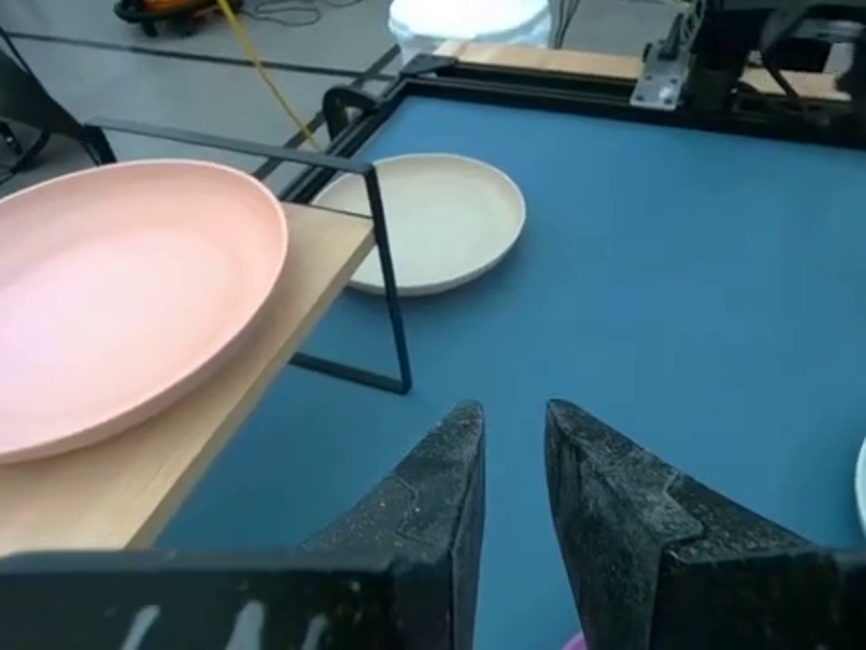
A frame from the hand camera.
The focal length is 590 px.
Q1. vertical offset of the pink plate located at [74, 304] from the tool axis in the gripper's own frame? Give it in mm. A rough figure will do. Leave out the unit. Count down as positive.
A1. 33

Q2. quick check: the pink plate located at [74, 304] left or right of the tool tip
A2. left

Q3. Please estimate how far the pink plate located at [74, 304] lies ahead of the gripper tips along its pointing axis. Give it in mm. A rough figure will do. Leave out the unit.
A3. 187

